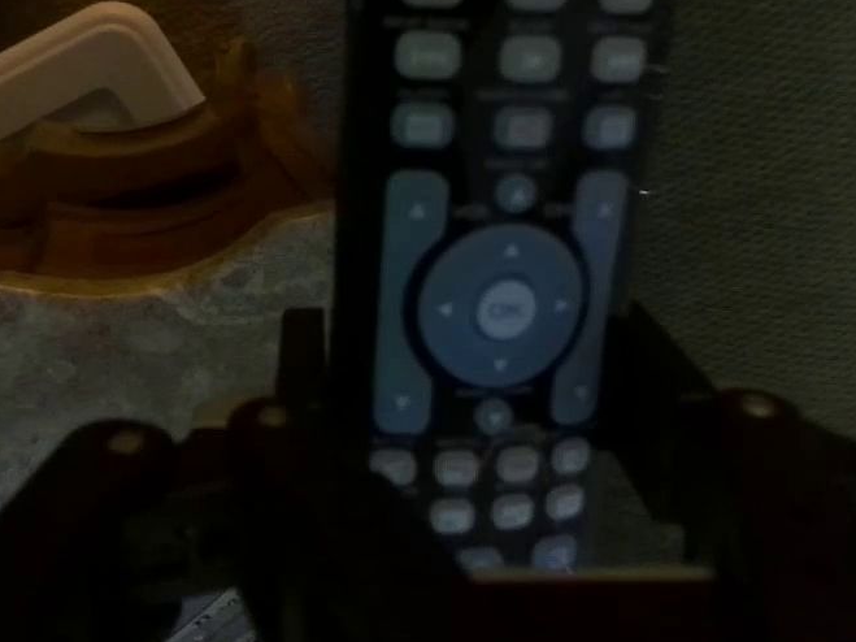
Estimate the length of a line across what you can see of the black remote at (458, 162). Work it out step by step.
Physical size ≈ 4.6 cm
Edge pixels: (341, 159), (640, 169)
Size in pixels = √((640 - 341)² + (169 - 159)²) = 299 px
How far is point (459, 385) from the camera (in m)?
0.149
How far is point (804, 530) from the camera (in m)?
0.094
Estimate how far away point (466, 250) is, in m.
0.143
